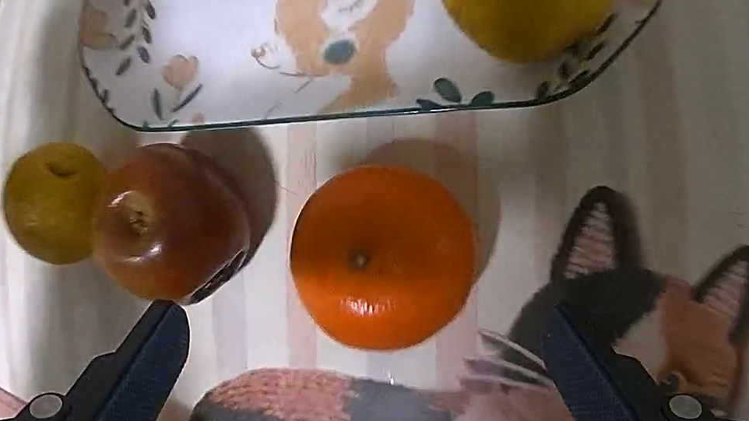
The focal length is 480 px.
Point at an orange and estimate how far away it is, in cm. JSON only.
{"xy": [381, 254], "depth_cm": 14.0}
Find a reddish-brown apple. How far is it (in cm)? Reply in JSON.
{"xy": [170, 219], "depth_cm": 16.1}
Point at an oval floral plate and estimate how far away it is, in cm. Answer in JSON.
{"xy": [256, 36], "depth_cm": 20.7}
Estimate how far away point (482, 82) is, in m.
0.160
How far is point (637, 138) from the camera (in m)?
0.160
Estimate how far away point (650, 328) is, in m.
0.152
